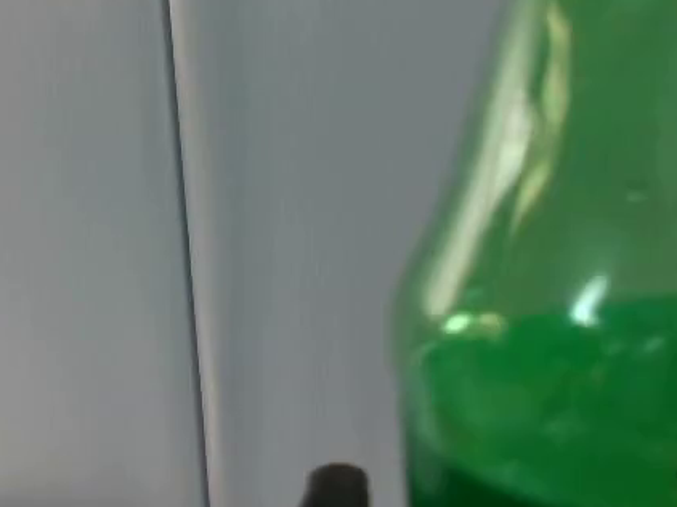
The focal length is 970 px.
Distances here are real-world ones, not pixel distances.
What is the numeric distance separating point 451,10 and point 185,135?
10.4 cm

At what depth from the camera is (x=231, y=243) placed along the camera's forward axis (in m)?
0.33

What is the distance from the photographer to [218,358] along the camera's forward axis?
1.129ft

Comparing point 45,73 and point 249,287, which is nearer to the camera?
point 249,287

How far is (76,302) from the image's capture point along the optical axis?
1.226 ft

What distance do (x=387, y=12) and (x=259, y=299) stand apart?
0.10m

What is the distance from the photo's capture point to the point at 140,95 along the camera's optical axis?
1.111ft

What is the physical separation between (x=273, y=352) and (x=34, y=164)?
4.76 inches

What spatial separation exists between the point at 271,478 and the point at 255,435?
1.6cm

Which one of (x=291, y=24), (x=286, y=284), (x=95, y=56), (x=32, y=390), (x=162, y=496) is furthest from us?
(x=32, y=390)

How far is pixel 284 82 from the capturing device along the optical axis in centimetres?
30.9

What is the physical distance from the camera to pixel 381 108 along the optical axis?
29.4 cm

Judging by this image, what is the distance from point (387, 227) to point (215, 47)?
8.3cm

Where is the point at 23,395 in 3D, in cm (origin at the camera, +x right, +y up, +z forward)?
(-12.9, -5.8, 39.9)

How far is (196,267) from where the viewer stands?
1.119 feet

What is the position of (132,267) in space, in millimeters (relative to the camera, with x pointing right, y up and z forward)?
(-75, -5, 356)

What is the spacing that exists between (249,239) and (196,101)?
0.05 meters

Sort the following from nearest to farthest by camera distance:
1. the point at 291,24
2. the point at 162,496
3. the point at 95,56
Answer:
1. the point at 291,24
2. the point at 95,56
3. the point at 162,496

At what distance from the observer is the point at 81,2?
13.52 inches

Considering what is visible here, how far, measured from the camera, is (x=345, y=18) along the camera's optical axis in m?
0.29

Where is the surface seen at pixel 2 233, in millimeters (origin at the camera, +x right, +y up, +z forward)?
(-133, 8, 386)

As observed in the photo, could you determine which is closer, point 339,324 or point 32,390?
point 339,324

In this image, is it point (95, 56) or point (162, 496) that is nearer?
point (95, 56)
